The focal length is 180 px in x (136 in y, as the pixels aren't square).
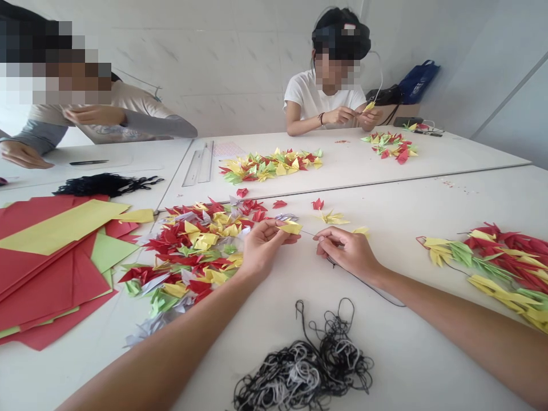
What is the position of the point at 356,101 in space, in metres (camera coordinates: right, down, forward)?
(0.396, -0.667, 0.815)

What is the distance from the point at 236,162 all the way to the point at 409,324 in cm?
64.4

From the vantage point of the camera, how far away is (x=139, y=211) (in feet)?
1.60

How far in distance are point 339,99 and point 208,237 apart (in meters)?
0.99

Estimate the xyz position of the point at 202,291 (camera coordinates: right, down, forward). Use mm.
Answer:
(-112, 186, 316)

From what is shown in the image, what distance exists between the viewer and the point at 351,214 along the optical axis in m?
0.41

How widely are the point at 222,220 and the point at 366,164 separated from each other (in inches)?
20.49

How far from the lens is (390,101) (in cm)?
145.3

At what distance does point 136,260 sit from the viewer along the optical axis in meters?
0.39

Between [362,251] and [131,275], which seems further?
[131,275]

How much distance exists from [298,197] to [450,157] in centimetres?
62.3

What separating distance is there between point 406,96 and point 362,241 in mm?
2014

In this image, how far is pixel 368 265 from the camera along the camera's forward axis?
0.842 feet

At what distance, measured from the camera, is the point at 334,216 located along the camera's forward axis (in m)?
0.39

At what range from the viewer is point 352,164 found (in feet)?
1.96

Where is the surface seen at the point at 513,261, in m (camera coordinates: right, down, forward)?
(0.421, 0.132, 0.250)

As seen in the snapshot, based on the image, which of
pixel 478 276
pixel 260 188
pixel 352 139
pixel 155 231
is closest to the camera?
pixel 478 276

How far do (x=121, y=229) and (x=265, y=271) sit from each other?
1.194 ft

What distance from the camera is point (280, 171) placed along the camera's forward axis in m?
0.57

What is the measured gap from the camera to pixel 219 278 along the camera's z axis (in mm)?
317

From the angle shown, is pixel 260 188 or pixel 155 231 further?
pixel 260 188

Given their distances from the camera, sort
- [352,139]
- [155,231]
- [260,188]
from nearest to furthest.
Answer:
[155,231] < [260,188] < [352,139]

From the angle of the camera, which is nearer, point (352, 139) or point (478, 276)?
point (478, 276)
